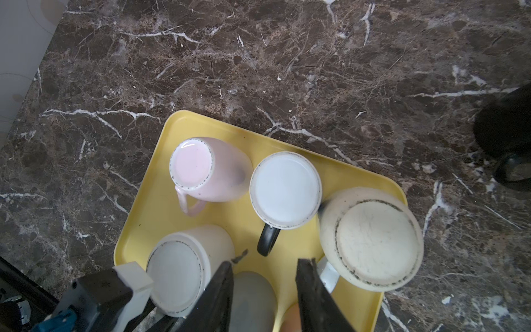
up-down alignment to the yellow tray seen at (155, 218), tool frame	down 13 cm
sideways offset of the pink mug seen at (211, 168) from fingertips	left 5 cm
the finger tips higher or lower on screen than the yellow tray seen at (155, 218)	lower
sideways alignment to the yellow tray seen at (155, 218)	left 18 cm
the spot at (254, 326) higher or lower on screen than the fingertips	lower
